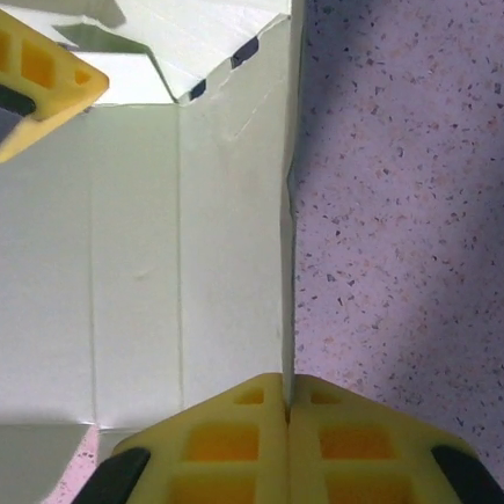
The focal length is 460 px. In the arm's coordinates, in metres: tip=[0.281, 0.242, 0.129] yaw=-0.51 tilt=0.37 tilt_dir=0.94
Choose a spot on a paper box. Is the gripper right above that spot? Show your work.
Paper box: at (101, 277)
Spot straight below the gripper: (277, 299)
Error right in the image: about -0.074 m
Error up in the image: about 0.007 m
Image right, in the arm's axes = (cos(yaw), sin(yaw)) = (cos(-0.51), sin(-0.51)) = (0.873, -0.488)
Image up, in the arm's axes = (-sin(yaw), cos(yaw)) = (0.488, 0.873)
Move = error right * image right + error up * image up = -0.074 * (0.873, -0.488) + 0.007 * (0.488, 0.873) = (-0.061, 0.042) m
Goal = tip + move = (0.281, 0.242) + (-0.061, 0.042) = (0.220, 0.284) m
Distance to move = sqrt((-0.061)^2 + 0.042^2) = 0.074 m
Lined up (within 0.02 m)? 0.074 >= 0.02, so no
